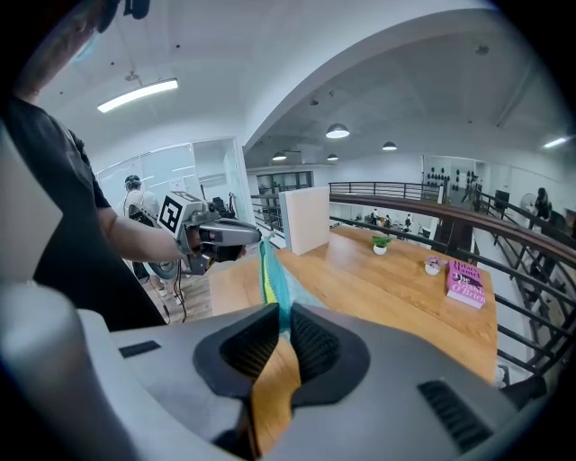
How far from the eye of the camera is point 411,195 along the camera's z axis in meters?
4.174

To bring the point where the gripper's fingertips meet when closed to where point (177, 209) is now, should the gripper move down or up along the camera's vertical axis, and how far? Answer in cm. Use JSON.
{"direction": "up", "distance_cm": 9.7}

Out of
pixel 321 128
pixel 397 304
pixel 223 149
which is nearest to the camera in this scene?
pixel 397 304

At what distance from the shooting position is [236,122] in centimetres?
227.5

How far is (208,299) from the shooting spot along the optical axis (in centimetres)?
143.9

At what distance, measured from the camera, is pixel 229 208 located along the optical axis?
4.637 metres

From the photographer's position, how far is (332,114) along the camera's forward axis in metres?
3.140

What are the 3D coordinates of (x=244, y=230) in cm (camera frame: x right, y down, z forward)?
(-7.1, -0.9, 21.4)

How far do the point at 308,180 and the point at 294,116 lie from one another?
3.633 metres

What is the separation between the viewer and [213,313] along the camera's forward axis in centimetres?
39.6

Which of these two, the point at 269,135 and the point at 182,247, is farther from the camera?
the point at 269,135

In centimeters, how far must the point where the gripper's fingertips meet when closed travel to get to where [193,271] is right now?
22.9

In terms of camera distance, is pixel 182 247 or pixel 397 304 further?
pixel 397 304

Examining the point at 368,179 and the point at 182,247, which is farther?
the point at 368,179

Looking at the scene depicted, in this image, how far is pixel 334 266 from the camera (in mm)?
572

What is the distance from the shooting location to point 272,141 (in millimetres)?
4595

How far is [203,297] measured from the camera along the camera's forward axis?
146.5 centimetres

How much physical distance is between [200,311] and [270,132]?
17.728 ft

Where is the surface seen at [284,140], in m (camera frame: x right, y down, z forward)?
(-0.130, -3.745, 4.698)

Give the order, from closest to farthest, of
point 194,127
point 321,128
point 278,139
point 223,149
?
point 194,127, point 223,149, point 321,128, point 278,139

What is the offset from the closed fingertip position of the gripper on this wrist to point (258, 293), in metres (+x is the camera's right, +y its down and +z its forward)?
(-0.102, 0.164, 0.368)

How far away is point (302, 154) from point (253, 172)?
2084 mm

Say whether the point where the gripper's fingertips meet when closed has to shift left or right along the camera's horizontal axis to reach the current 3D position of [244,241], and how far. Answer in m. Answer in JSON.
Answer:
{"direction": "left", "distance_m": 0.066}

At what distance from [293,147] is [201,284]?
524.7 cm

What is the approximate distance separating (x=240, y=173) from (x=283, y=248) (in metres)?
2.565

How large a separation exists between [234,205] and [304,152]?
11.034ft

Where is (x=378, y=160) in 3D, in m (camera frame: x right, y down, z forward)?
(3.725, -3.085, 4.600)
